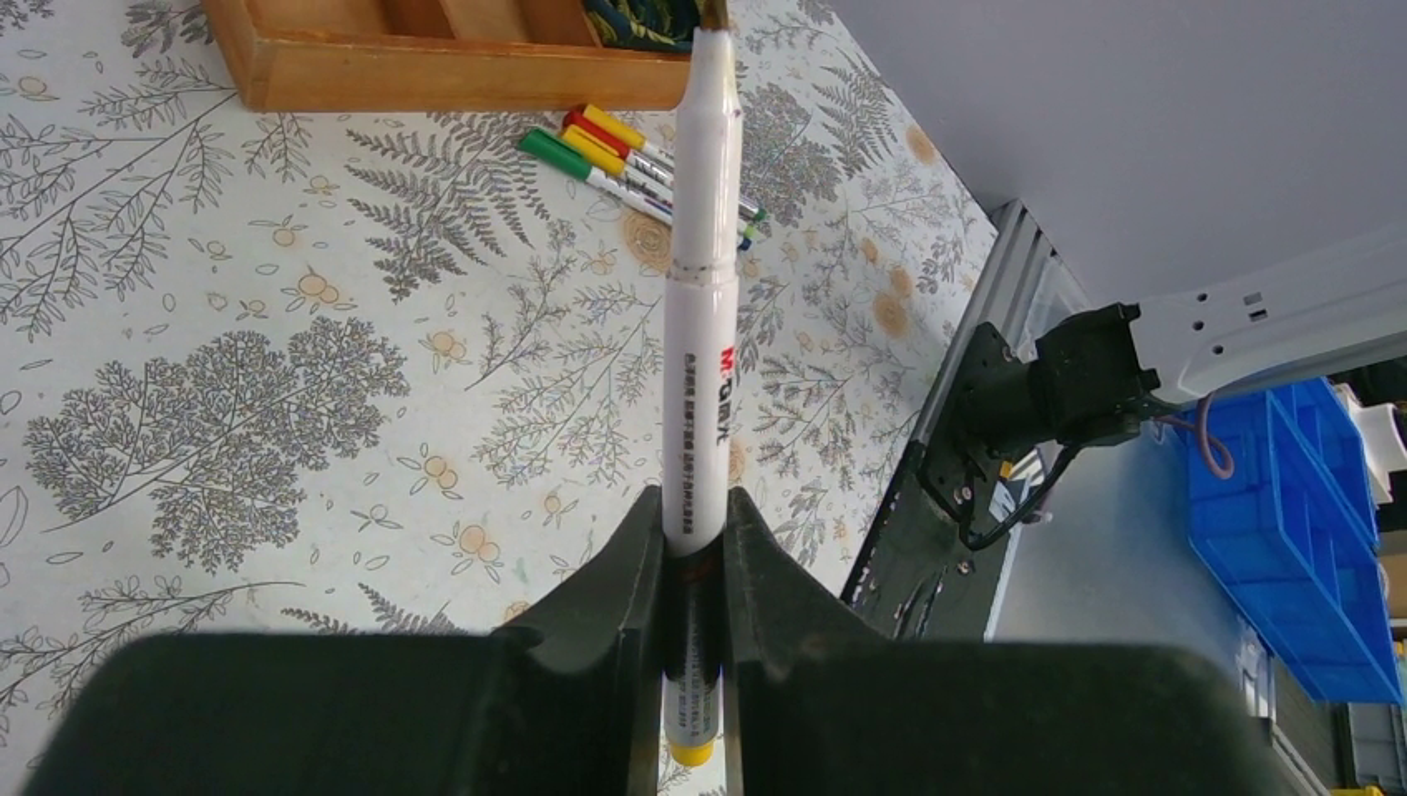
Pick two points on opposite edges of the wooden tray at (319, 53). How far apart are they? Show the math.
Actual size ≈ 22.8 cm
Edges: (224, 55), (674, 55)
Apparent size = 674 - 224 = 450 px
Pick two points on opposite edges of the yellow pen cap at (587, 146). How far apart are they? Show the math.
Actual size ≈ 4.0 cm
Edges: (566, 130), (622, 174)
Apparent size = sqrt((622 - 566)^2 + (174 - 130)^2) = 71 px
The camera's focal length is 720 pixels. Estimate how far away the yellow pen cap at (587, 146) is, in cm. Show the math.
Distance from the camera = focal length * actual size / apparent size = 720 * 4.0 / 71 = 40.6 cm
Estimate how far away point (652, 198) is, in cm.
43.7
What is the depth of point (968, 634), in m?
0.503
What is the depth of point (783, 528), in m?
0.435
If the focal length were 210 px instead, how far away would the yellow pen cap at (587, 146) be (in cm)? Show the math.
Distance from the camera = focal length * actual size / apparent size = 210 * 4.0 / 71 = 11.8 cm
